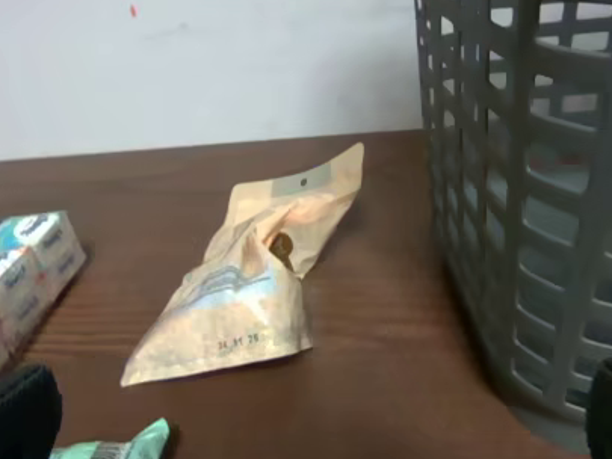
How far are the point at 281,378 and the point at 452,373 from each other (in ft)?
0.35

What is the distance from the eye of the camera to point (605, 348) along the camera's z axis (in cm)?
20.7

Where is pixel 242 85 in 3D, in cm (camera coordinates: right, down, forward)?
(-7.8, -17.7, 59.5)

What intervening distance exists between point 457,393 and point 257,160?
1.227ft

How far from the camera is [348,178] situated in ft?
1.34

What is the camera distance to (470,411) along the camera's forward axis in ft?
0.93

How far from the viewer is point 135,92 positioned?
1.970 feet

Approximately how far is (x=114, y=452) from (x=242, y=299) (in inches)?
4.21

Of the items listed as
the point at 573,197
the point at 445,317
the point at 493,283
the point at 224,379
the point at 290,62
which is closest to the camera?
the point at 573,197

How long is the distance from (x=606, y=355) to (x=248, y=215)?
1.014 feet

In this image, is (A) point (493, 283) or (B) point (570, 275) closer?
(B) point (570, 275)

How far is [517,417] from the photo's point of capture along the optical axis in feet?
0.91

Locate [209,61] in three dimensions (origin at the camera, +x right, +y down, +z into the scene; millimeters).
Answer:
(-116, -201, 578)

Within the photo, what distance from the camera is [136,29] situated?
55.7 centimetres

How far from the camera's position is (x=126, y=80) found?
592mm

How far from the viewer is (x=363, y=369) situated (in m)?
0.31

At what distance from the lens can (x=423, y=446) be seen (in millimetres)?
267

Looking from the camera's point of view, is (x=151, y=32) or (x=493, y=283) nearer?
(x=493, y=283)

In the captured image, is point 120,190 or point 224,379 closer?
point 224,379

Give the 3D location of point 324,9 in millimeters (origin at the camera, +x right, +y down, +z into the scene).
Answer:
(20, -246, 544)

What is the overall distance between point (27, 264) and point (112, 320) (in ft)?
0.24

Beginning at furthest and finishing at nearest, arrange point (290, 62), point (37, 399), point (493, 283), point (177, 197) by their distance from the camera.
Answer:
point (290, 62) → point (177, 197) → point (493, 283) → point (37, 399)

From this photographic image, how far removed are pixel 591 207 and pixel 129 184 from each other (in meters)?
0.50
